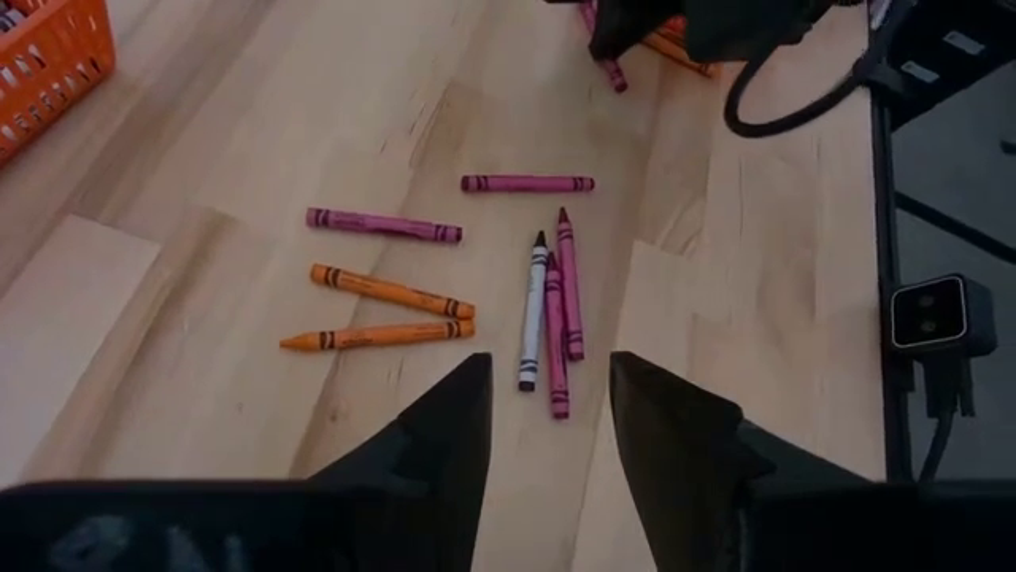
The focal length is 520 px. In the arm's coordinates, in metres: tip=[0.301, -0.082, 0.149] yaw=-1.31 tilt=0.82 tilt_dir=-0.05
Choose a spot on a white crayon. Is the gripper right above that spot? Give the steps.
White crayon: pixel (537, 264)
Spot straight below the gripper: (431, 457)
Error right in the picture ≈ 0.050 m
Error up in the picture ≈ 0.104 m
Picture right, in the arm's axes = (cos(yaw), sin(yaw)) = (cos(-1.31), sin(-1.31)) = (0.258, -0.966)
Picture up, in the arm's axes = (-sin(yaw), cos(yaw)) = (0.966, 0.258)
Move = error right · picture right + error up · picture up = 0.050 · (0.258, -0.966) + 0.104 · (0.966, 0.258) = (0.113, -0.021) m
New position = tip + move = (0.301, -0.082) + (0.113, -0.021) = (0.414, -0.103) m
Length of the move = √(0.113² + (-0.021)²) = 0.115 m
Lined up (within 0.02 m)? 0.115 ≥ 0.02, so no
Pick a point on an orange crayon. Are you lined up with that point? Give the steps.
Orange crayon: pixel (329, 277)
Spot straight below the gripper: (431, 457)
Error right in the picture ≈ -0.057 m
Error up in the picture ≈ 0.081 m
Picture right, in the arm's axes = (cos(yaw), sin(yaw)) = (cos(-1.31), sin(-1.31)) = (0.258, -0.966)
Picture up, in the arm's axes = (-sin(yaw), cos(yaw)) = (0.966, 0.258)
Move = error right · picture right + error up · picture up = -0.057 · (0.258, -0.966) + 0.081 · (0.966, 0.258) = (0.064, 0.076) m
New position = tip + move = (0.301, -0.082) + (0.064, 0.076) = (0.365, -0.006) m
Length of the move = √(0.064² + 0.076²) = 0.099 m
Lined up (within 0.02 m)? 0.099 ≥ 0.02, so no
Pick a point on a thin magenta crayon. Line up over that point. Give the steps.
Thin magenta crayon: pixel (565, 232)
Spot straight below the gripper: (431, 457)
Error right in the picture ≈ 0.068 m
Error up in the picture ≈ 0.126 m
Picture right, in the arm's axes = (cos(yaw), sin(yaw)) = (cos(-1.31), sin(-1.31)) = (0.258, -0.966)
Picture up, in the arm's axes = (-sin(yaw), cos(yaw)) = (0.966, 0.258)
Move = error right · picture right + error up · picture up = 0.068 · (0.258, -0.966) + 0.126 · (0.966, 0.258) = (0.139, -0.033) m
New position = tip + move = (0.301, -0.082) + (0.139, -0.033) = (0.440, -0.115) m
Length of the move = √(0.139² + (-0.033)²) = 0.143 m
Lined up to begin with (within 0.02 m)? 0.143 ≥ 0.02, so no
